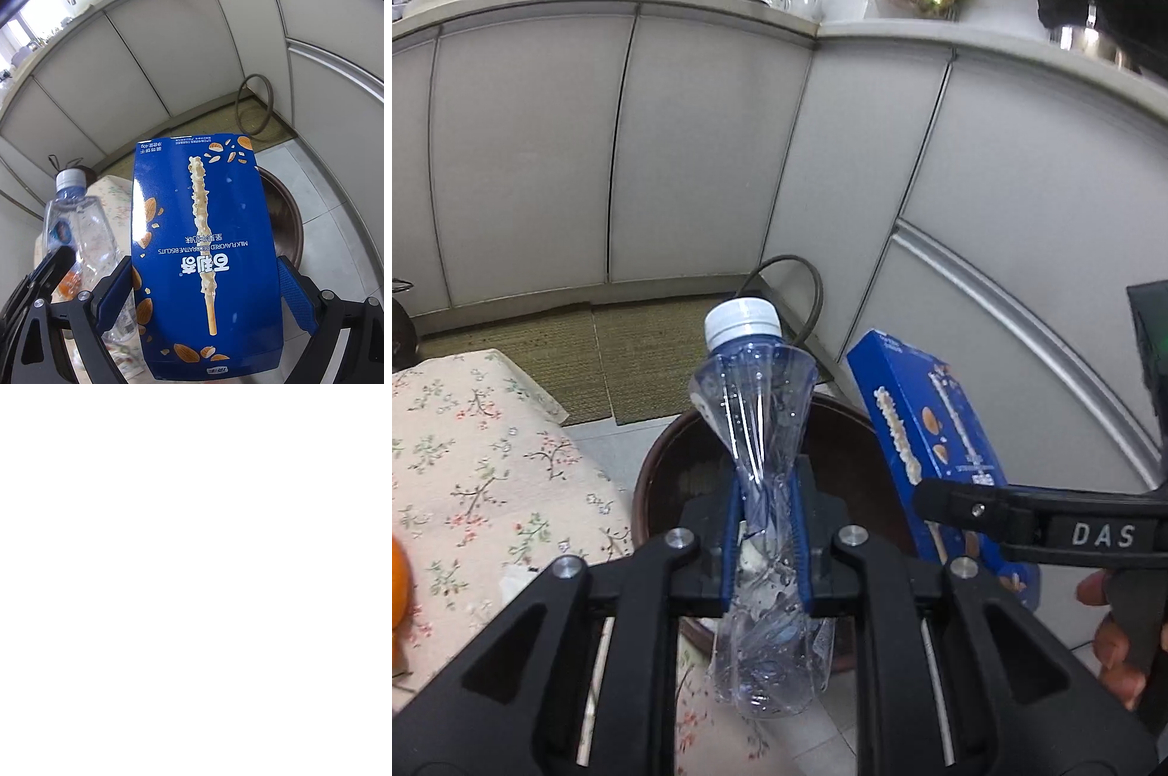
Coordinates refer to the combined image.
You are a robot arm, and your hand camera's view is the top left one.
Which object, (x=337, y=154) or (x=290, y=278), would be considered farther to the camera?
(x=337, y=154)

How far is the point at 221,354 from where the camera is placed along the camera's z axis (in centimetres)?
7.2

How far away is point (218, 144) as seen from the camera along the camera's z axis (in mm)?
137

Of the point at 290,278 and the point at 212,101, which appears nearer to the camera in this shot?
the point at 290,278

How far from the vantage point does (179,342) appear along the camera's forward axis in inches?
3.03

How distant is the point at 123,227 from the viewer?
34.9 cm

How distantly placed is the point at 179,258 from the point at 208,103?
2.779ft

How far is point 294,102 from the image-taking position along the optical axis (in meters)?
0.43

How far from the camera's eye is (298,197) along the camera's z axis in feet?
1.59

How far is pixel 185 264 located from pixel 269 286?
5.1cm

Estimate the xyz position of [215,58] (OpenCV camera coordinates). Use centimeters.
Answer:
(8.5, -57.5, 61.9)

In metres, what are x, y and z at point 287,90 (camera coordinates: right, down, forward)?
(0.278, -0.314, 0.435)

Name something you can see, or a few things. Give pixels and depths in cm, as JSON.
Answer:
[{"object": "tiled floor", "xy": [323, 207], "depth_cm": 43.6}]

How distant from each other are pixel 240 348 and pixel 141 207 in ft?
0.35

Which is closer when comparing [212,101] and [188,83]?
[188,83]

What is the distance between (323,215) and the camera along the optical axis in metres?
0.42

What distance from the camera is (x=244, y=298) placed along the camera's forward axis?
3.43 inches

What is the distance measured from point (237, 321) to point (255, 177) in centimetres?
9.5
